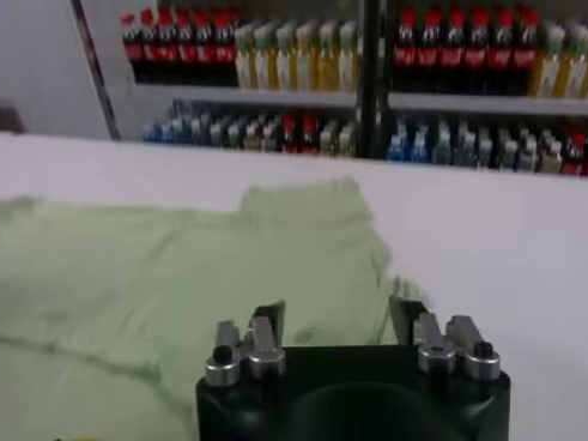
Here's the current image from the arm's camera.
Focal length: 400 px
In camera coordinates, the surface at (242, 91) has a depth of 1413 millimeters.
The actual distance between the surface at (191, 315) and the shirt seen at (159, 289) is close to 62 millimeters.
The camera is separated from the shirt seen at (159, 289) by 449 millimeters.
